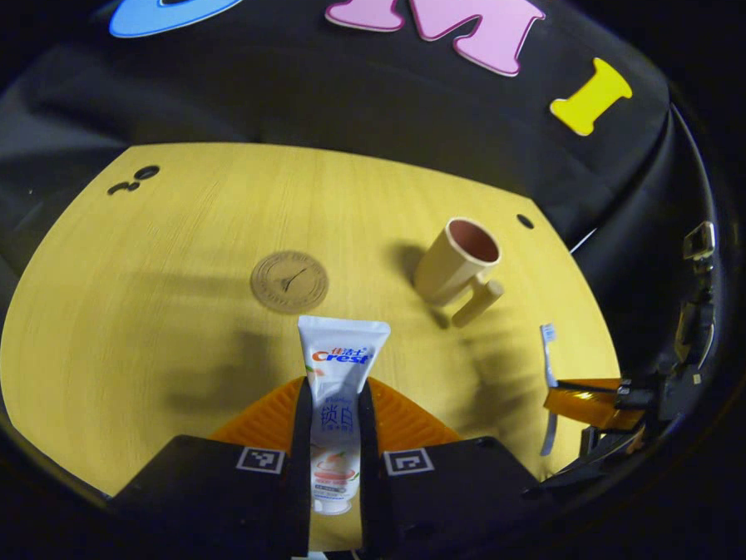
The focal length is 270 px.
gripper opening for the round coaster at 289,280:
9.5 cm
further back: the round coaster at 289,280 or the cup at 462,255:
the round coaster
depth of the white toothpaste tube at 341,342:
13.2 cm
real distance the white toothpaste tube at 341,342 to the cup at 462,255:
17.8 cm
